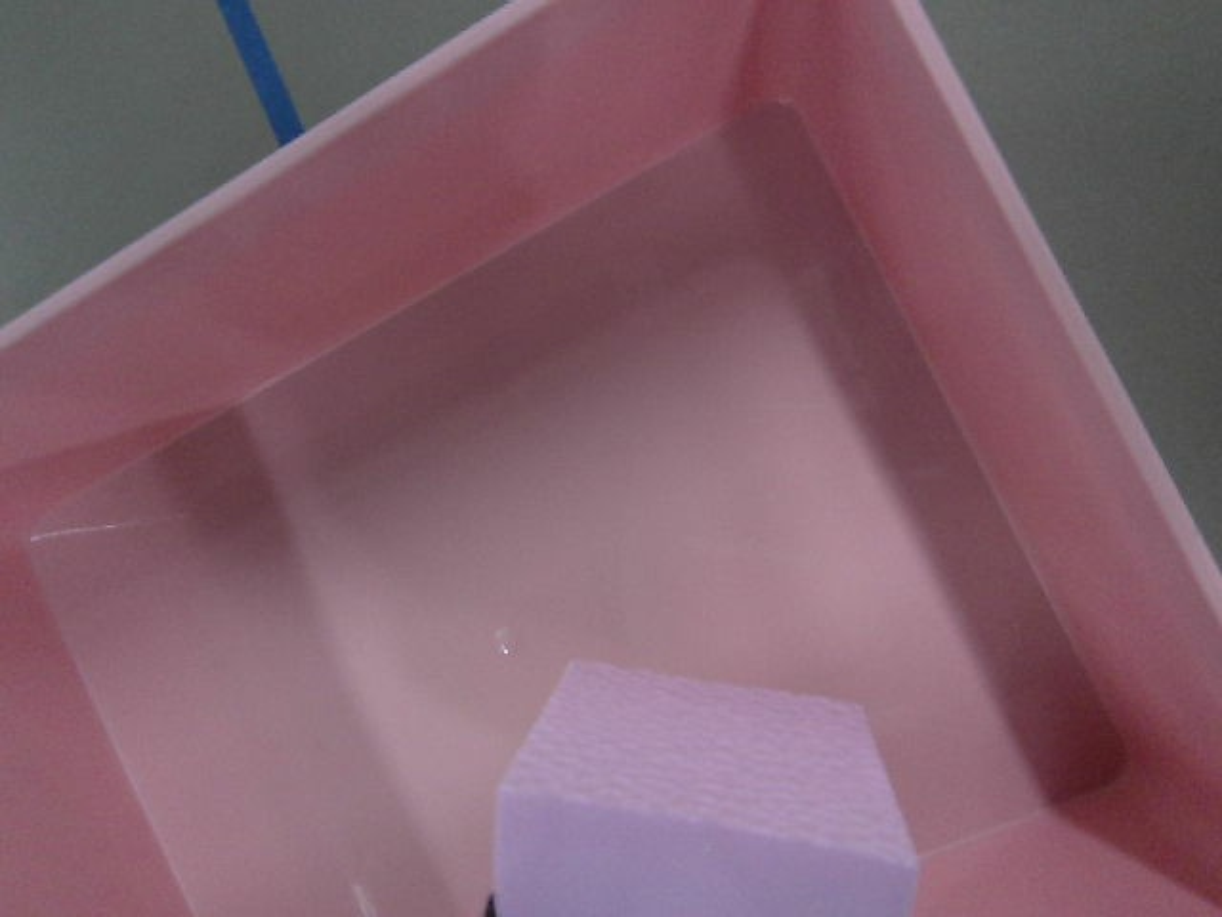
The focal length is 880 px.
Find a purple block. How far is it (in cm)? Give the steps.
Pixel: (663, 797)
Endpoints: (501, 789), (890, 789)
Size in pixels = 890 - 501 = 389 px
Physical size ~ 5.0 cm
Distance from the camera = focal length * physical size / size in pixels = 880 * 5.0 / 389 = 11.3 cm
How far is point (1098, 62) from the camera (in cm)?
24.1
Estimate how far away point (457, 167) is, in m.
0.211
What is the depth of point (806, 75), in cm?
23.0
